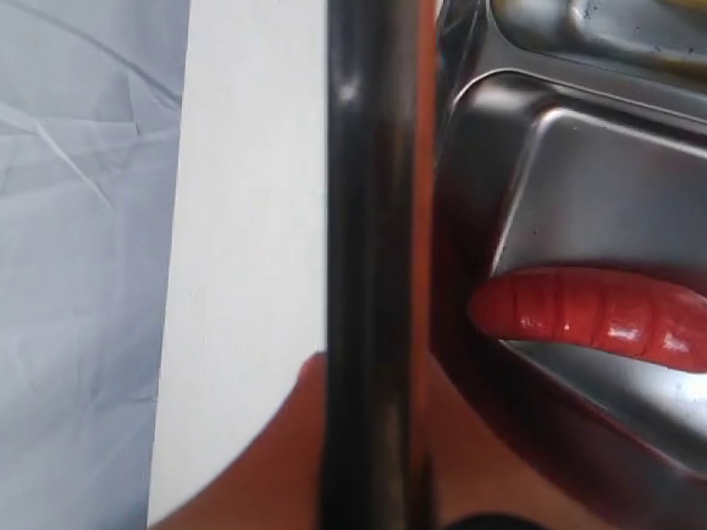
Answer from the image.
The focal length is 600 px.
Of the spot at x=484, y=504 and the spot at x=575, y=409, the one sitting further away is the spot at x=575, y=409.
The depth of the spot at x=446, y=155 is 216 mm.
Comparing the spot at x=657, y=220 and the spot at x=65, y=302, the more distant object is the spot at x=65, y=302.
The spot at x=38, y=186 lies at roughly 443 mm from the camera.
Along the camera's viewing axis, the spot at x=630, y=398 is 224 mm out.
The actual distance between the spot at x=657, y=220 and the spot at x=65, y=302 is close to 442 mm.
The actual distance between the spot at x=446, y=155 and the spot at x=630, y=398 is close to 112 mm.
